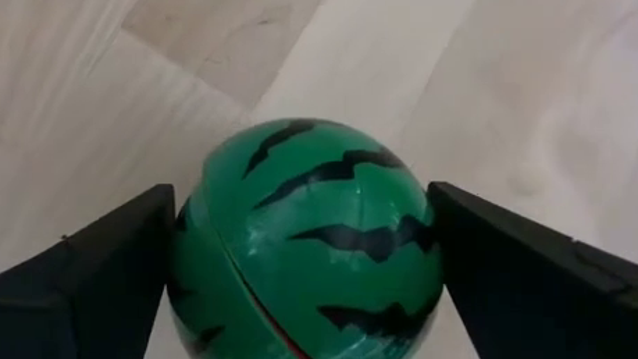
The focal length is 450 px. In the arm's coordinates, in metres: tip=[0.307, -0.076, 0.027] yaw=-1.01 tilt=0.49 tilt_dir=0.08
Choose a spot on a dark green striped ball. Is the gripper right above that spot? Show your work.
Dark green striped ball: at (305, 241)
Going straight down, the gripper lands at: (299, 201)
Error right in the image ≈ -0.010 m
Error up in the image ≈ -0.004 m
Image right, in the arm's axes = (cos(yaw), sin(yaw)) = (cos(-1.01), sin(-1.01)) = (0.532, -0.847)
Image up, in the arm's axes = (-sin(yaw), cos(yaw)) = (0.847, 0.532)
Move = error right × image right + error up × image up = -0.010 × (0.532, -0.847) + (-0.004) × (0.847, 0.532) = (-0.009, 0.006) m
Target = tip + move = (0.307, -0.076) + (-0.009, 0.006) = (0.298, -0.070) m
Length of the move = √((-0.009)² + 0.006²) = 0.011 m
Lined up (within 0.02 m)? 0.011 < 0.02, so yes
